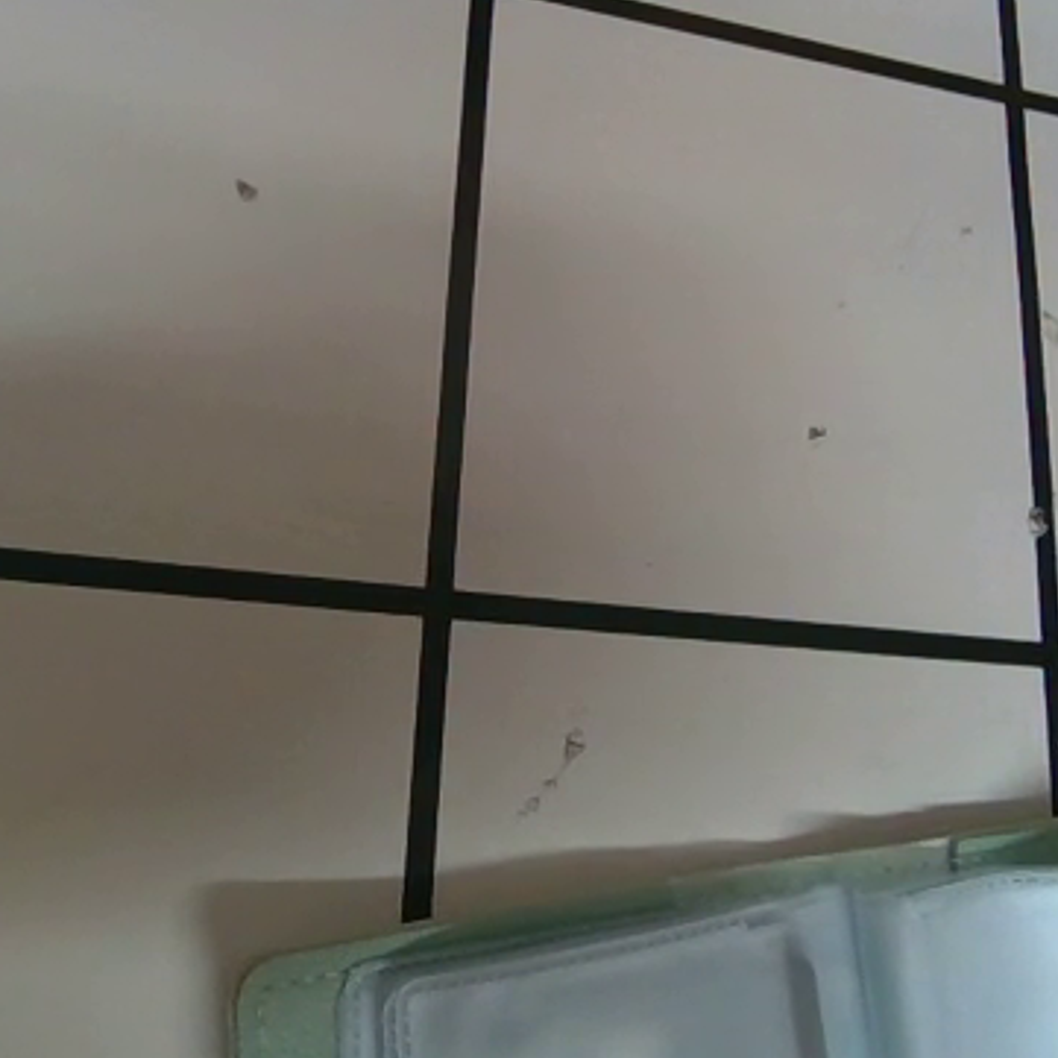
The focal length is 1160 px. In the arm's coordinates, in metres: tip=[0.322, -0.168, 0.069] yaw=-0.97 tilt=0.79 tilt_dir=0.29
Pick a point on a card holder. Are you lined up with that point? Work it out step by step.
Card holder: at (599, 1033)
Spot straight below the gripper: (380, 810)
Gap right in the picture ~ 0.029 m
Gap up in the picture ~ -0.028 m
Picture right, in the arm's axes = (cos(yaw), sin(yaw)) = (cos(-0.97), sin(-0.97)) = (0.565, -0.825)
Picture up, in the arm's axes = (-sin(yaw), cos(yaw)) = (0.825, 0.565)
Move = gap right * picture right + gap up * picture up = 0.029 * (0.565, -0.825) + (-0.028) * (0.825, 0.565) = (-0.007, -0.040) m
Target = tip + move = (0.322, -0.168) + (-0.007, -0.040) = (0.315, -0.208) m
Distance to move = sqrt((-0.007)**2 + (-0.040)**2) = 0.041 m
Lined up (within 0.02 m)? 0.041 >= 0.02, so no
